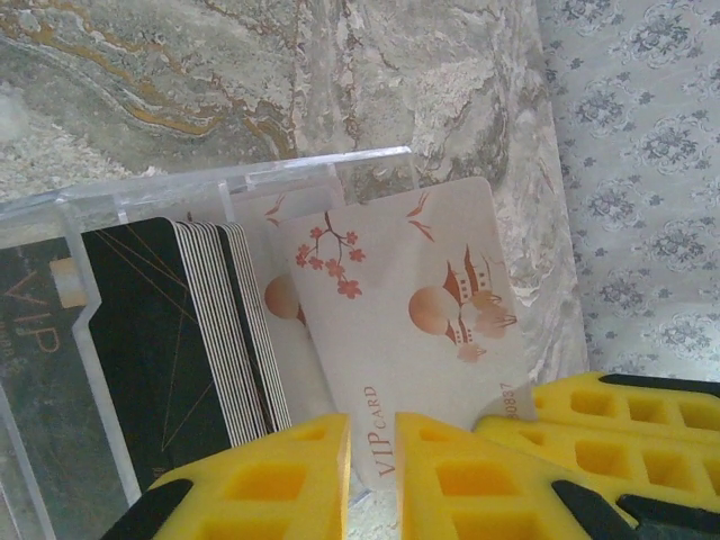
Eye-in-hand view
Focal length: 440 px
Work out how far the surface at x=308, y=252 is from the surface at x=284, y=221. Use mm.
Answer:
Somewhere around 11 millimeters.
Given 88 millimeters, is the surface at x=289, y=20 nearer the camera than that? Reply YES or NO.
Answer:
NO.
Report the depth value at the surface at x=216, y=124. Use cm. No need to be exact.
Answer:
16 centimeters or so.
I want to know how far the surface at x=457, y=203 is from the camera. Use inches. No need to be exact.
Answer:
I'd say 4 inches.
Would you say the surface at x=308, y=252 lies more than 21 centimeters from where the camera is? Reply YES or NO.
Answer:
NO.
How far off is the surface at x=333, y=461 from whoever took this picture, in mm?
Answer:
Maybe 69 millimeters.
